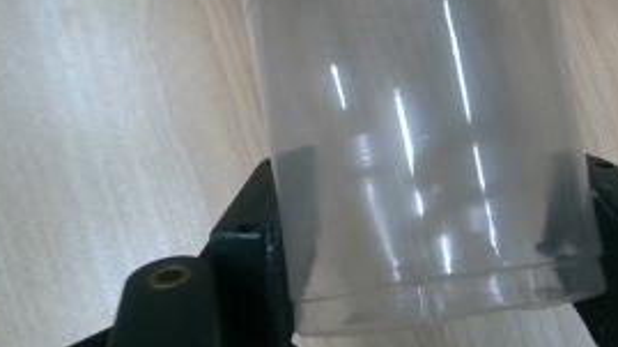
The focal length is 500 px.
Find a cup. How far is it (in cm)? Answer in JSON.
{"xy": [435, 207], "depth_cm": 7.2}
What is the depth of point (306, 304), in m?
0.075
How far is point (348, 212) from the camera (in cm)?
7.3
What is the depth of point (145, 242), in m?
0.172
